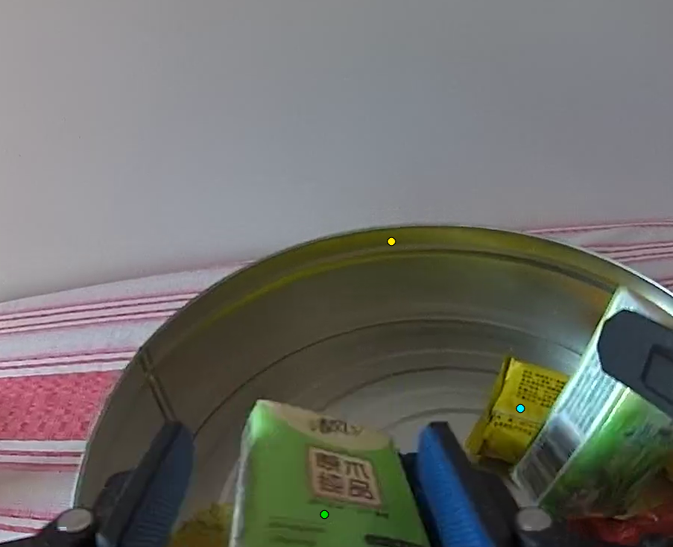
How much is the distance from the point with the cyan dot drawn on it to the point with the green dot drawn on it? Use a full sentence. distance from the point with the cyan dot drawn on it to the point with the green dot drawn on it is roughly 12.5cm
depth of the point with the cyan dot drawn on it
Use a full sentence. From the lens, the point with the cyan dot drawn on it is about 18.1cm away.
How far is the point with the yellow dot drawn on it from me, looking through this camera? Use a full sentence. The point with the yellow dot drawn on it sits 23.1cm from the camera.
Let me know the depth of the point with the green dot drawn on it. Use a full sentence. The camera's distance to the point with the green dot drawn on it comes out to 8.8cm.
